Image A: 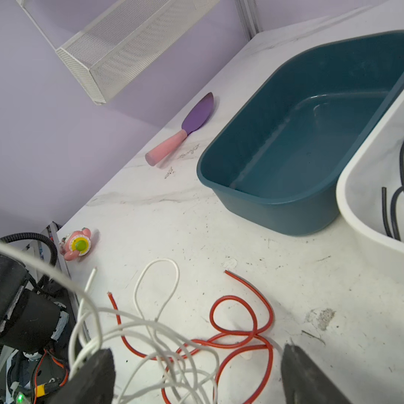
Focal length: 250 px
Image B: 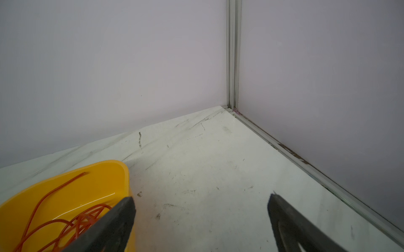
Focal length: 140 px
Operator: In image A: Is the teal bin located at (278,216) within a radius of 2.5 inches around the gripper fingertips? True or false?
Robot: false
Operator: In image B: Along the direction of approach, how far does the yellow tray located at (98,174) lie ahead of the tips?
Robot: 4.2 inches
